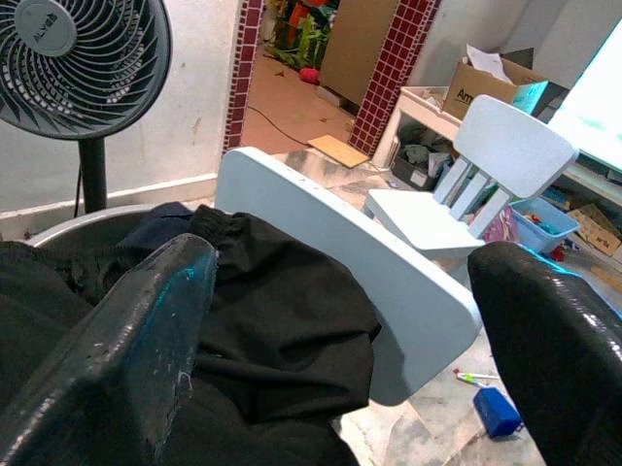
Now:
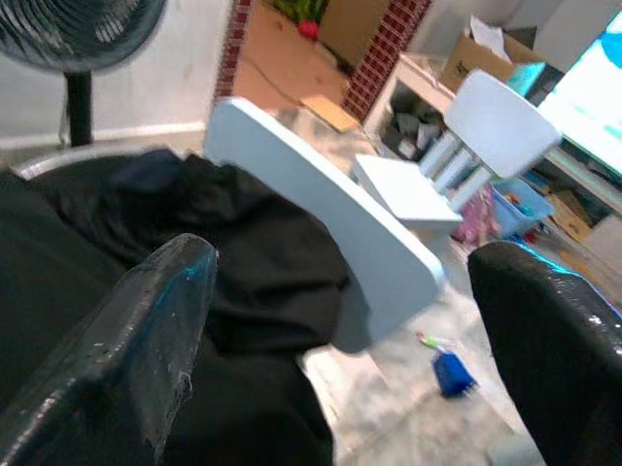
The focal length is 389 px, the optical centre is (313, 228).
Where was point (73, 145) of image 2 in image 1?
[87, 210]
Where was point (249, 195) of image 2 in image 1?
[265, 243]
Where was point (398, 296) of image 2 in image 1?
[435, 338]
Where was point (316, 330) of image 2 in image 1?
[350, 388]
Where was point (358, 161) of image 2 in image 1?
[371, 196]
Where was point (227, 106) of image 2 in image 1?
[234, 155]
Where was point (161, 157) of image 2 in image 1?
[172, 212]
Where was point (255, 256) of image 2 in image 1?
[276, 309]
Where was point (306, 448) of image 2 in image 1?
out of view
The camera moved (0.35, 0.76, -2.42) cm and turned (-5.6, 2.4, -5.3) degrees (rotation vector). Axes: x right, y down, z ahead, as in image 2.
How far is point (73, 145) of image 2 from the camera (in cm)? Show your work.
Match in image 1: (87, 210)
Lens distortion: small
Corrected for the turn = (87, 210) rotated by (5.6, -2.4, 5.3) degrees = (66, 148)
Disparity in x = 66 − 73 = -7 px, too small to triangulate
Depth by eye ≈ 79.1 cm
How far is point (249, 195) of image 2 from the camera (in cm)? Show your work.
Match in image 1: (265, 243)
Lens distortion: small
Corrected for the turn = (265, 243) rotated by (5.6, -2.4, 5.3) degrees = (249, 200)
Disparity in y = 200 − 195 = 5 px, too small to triangulate
Depth by eye ≈ 43.8 cm
